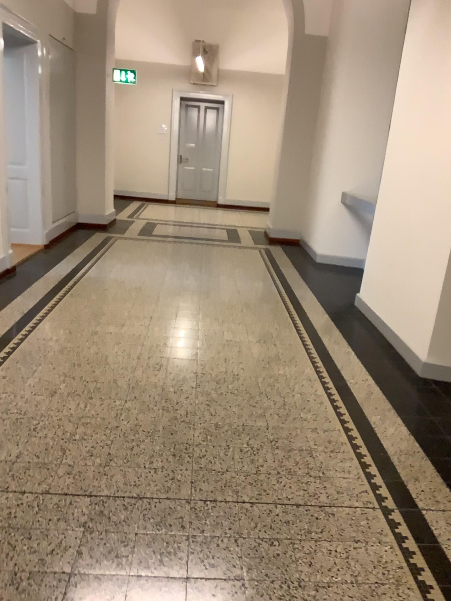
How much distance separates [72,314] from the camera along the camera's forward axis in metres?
4.09

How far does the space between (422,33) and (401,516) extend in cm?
343

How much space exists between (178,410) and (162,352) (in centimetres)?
79

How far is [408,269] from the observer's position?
3.85 meters

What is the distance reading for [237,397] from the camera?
3.03m

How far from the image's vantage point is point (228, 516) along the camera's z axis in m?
2.05

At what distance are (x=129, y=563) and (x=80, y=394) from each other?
127 centimetres

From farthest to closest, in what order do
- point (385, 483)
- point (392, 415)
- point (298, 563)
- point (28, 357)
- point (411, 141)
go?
point (411, 141), point (28, 357), point (392, 415), point (385, 483), point (298, 563)

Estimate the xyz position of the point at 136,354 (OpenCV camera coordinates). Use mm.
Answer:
(-622, 385, 3463)

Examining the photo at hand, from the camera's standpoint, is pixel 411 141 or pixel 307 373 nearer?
pixel 307 373

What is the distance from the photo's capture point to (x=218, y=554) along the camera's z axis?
73.0 inches

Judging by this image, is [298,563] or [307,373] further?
[307,373]

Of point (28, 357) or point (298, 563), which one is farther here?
point (28, 357)

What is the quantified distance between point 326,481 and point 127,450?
952 millimetres

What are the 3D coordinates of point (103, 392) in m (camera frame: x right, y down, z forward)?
(-0.72, 0.54, 2.92)

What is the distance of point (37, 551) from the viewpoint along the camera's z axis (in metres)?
1.81

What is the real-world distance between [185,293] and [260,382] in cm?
186

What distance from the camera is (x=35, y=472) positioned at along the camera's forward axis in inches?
87.3

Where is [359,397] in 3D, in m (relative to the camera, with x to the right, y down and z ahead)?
(0.83, 0.61, 3.13)

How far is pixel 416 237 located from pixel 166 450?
8.09ft

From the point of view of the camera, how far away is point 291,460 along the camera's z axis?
2459 mm

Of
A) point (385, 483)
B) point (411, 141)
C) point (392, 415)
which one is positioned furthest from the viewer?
point (411, 141)

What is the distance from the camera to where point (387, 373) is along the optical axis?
3.47 meters
